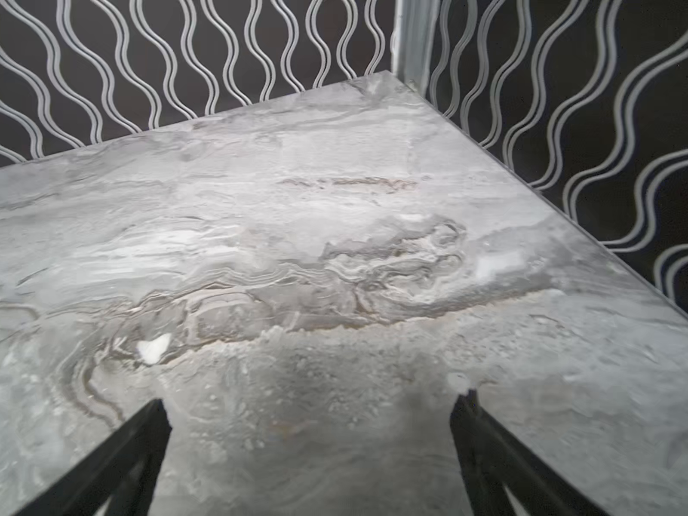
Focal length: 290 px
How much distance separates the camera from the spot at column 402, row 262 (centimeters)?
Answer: about 20.6 centimeters
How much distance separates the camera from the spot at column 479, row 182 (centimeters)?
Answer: about 25.3 centimeters
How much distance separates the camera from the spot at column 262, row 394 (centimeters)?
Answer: about 15.4 centimeters
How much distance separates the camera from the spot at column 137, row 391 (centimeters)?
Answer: about 15.5 centimeters
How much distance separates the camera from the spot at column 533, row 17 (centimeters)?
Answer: about 26.4 centimeters
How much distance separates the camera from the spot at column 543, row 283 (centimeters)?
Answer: about 19.2 centimeters
